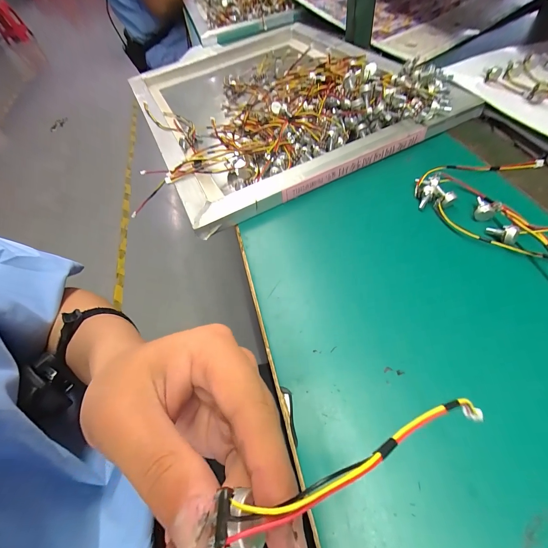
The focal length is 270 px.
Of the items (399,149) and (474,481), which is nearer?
(474,481)

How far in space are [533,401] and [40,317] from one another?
40.3 cm

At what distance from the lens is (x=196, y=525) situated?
80mm

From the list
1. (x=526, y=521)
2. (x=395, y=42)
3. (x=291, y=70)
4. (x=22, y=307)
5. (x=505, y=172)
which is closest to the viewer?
(x=526, y=521)

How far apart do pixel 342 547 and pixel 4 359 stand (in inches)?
10.17

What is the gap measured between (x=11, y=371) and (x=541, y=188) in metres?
0.504

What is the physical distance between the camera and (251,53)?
24.17 inches

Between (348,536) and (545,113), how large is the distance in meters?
0.490

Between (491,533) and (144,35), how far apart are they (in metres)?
1.748

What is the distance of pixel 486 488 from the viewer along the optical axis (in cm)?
16.4

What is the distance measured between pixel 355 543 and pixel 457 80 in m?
0.535

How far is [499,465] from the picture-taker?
169 mm

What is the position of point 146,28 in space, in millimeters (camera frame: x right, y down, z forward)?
(-554, -1068, 1182)

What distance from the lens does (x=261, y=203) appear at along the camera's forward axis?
0.312m

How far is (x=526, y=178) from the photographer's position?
1.001 feet

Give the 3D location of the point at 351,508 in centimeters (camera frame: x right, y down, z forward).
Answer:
(4.8, 14.6, 16.9)

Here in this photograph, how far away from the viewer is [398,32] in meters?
0.592

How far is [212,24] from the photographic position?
78.3 centimetres

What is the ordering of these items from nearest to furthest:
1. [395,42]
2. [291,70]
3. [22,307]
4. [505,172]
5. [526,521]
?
[526,521] → [22,307] → [505,172] → [291,70] → [395,42]

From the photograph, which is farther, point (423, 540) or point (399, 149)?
point (399, 149)

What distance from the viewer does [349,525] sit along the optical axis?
0.165 metres

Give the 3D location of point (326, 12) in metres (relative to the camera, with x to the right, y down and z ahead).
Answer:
(0.124, -0.619, 0.644)

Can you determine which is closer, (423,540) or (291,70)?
(423,540)
